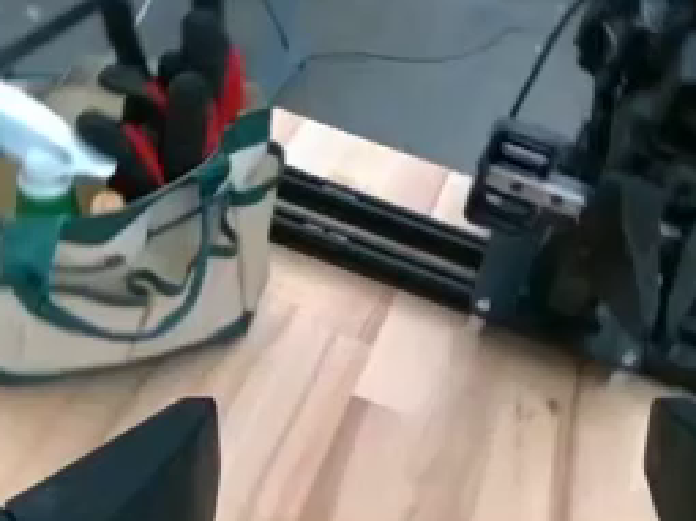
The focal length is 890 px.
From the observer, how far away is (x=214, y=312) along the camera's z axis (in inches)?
20.99

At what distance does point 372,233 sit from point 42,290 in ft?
1.089

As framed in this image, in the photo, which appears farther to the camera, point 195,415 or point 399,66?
point 399,66

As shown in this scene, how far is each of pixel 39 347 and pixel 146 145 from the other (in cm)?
12.5

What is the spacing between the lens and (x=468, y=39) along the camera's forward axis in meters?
3.210

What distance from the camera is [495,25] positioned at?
3383mm

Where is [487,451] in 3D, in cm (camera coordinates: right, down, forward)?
(8.7, 11.9, 54.6)

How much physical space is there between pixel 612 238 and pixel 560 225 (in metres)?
0.039

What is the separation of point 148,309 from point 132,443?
38.6 centimetres

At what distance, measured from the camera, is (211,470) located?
104 millimetres

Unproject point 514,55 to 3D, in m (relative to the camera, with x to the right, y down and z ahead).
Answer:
(0.600, -0.734, 3.198)

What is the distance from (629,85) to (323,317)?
25.1 cm

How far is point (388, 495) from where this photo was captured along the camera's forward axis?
0.505 m

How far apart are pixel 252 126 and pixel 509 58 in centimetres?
280.2

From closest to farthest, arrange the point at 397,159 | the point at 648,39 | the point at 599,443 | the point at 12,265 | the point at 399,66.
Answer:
the point at 12,265
the point at 648,39
the point at 599,443
the point at 397,159
the point at 399,66

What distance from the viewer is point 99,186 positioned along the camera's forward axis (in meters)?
0.457

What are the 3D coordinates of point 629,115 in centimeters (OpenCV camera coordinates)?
(14.1, -7.2, 44.2)

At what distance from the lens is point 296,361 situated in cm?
57.3

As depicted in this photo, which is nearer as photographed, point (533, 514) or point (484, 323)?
point (533, 514)

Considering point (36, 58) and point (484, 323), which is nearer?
point (484, 323)

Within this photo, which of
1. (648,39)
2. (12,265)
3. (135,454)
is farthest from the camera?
(648,39)

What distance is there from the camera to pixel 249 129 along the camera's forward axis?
1.664ft

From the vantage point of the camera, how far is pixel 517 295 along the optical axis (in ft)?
2.090
